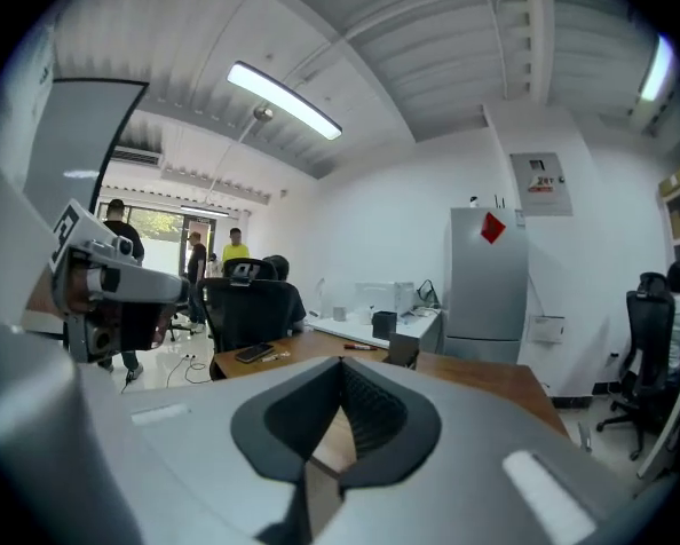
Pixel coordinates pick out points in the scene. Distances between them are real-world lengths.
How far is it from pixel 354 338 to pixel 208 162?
3552 millimetres

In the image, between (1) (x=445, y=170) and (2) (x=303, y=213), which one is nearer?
(1) (x=445, y=170)

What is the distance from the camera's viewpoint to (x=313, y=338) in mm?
834

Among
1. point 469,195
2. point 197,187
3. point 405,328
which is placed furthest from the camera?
point 197,187

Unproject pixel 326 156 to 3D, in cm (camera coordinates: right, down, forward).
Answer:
(-21.6, -183.6, 241.8)

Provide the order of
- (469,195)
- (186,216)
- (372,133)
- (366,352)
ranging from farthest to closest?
(186,216) > (372,133) > (469,195) > (366,352)

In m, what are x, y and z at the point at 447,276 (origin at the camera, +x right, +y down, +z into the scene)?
(0.831, 0.034, 1.213)

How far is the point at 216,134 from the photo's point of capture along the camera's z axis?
1546 millimetres

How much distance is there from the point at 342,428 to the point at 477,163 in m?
2.285

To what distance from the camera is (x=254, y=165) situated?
2564 mm

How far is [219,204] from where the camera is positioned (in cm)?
398.6

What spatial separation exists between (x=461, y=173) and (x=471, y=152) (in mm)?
282

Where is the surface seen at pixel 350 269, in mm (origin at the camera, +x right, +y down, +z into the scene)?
(146, -38, 2315)

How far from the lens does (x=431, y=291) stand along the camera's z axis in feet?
5.071

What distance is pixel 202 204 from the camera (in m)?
3.777

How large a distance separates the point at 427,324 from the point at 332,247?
1.811m

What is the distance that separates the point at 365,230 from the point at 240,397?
2.244 meters

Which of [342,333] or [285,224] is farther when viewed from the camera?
[285,224]

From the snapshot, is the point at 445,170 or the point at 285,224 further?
the point at 285,224

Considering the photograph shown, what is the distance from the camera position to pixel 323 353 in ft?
2.199

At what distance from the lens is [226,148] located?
202.5 cm

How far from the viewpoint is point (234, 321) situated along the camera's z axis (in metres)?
0.789

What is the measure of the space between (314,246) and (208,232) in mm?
3660
